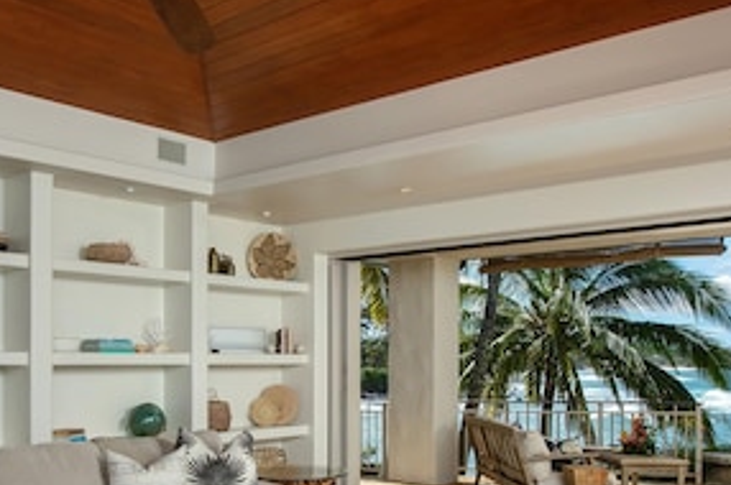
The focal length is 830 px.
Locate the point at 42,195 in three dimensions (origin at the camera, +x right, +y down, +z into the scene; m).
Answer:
(-2.14, -0.29, 5.51)

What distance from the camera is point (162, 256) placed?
6680mm

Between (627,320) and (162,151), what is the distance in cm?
689

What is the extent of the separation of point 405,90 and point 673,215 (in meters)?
1.98

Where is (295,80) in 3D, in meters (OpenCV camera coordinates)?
(-0.47, -1.04, 5.66)

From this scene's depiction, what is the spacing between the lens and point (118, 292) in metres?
6.33

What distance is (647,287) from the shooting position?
10705mm

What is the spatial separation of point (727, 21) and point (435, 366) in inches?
211

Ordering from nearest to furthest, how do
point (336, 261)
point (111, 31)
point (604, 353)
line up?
point (111, 31), point (336, 261), point (604, 353)

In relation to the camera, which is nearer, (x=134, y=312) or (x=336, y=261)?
(x=134, y=312)

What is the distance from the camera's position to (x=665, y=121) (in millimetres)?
4605

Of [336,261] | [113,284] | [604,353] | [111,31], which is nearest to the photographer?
[111,31]

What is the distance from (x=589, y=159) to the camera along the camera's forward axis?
5.44 meters

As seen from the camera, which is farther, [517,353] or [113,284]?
[517,353]

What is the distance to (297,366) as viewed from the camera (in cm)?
743

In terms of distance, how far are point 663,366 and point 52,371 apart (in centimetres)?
841

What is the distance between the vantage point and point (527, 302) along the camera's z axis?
36.3 ft

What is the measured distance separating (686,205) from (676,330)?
5.46 m

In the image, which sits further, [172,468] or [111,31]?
[111,31]

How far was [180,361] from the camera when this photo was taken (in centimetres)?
623

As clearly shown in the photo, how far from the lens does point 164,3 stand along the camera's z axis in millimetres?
3143

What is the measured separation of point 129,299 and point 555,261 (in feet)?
15.5

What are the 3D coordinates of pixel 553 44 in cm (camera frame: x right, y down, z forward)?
(102, -105, 477)
